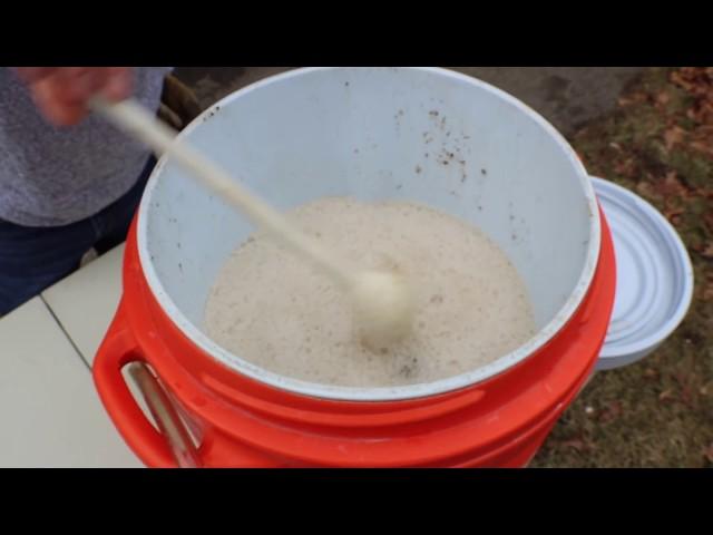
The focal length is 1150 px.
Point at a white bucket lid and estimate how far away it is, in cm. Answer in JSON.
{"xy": [643, 278], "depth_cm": 99.3}
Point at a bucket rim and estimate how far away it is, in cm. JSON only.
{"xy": [378, 391], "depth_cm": 72.3}
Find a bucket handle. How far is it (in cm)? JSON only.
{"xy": [129, 409], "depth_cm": 81.3}
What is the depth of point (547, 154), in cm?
88.7
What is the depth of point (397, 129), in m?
0.986
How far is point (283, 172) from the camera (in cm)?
99.2
